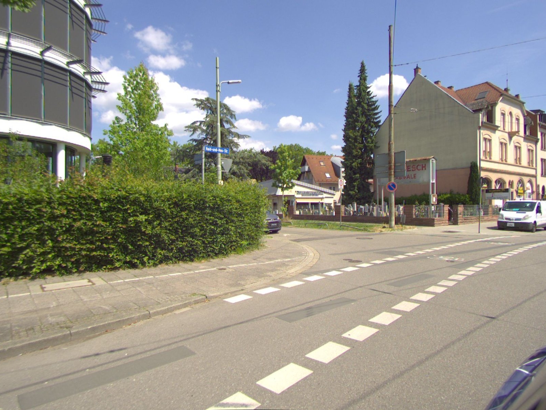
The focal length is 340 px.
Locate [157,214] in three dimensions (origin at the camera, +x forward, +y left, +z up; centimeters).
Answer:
(787, 274, -20)

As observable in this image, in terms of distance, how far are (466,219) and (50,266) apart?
2688 cm

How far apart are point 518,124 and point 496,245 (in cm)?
3604

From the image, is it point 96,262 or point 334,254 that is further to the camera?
point 334,254

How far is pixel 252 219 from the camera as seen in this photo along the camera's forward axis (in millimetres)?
10776

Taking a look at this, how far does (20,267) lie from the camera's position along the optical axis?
6.29 m

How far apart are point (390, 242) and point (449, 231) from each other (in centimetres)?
713

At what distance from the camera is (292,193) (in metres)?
37.1

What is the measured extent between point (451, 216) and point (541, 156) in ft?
87.4

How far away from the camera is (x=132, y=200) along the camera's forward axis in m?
7.40

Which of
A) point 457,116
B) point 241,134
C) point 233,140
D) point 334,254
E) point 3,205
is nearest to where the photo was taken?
point 3,205

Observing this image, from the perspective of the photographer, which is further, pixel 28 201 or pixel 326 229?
pixel 326 229

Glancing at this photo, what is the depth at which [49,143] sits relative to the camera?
14.3m

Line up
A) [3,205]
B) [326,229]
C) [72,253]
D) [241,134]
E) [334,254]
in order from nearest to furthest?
[3,205], [72,253], [334,254], [326,229], [241,134]

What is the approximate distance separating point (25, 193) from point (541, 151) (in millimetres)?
55034

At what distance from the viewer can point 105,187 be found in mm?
7359

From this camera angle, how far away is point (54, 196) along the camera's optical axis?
21.4ft

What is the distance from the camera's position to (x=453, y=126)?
1443 inches

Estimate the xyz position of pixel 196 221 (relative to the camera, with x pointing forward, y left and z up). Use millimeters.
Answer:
(8603, 1977, -417)

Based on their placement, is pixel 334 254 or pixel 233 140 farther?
pixel 233 140

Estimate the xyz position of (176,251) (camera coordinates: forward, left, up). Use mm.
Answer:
(8295, 2403, -1110)

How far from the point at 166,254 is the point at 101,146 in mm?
12298

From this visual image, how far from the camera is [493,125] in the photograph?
36416 millimetres
